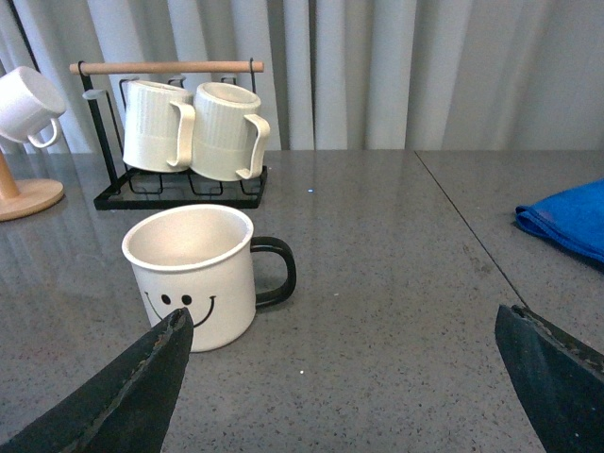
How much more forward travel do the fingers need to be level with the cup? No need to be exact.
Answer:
approx. 13 centimeters
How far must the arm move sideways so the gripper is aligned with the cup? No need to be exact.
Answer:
8 centimeters left
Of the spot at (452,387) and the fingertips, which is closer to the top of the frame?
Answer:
the fingertips
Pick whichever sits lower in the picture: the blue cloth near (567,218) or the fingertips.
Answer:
the fingertips
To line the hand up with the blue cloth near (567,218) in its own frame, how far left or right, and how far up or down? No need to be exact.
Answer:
29 centimeters right, then 13 centimeters down
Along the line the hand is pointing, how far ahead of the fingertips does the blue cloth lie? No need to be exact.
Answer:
approx. 30 centimeters
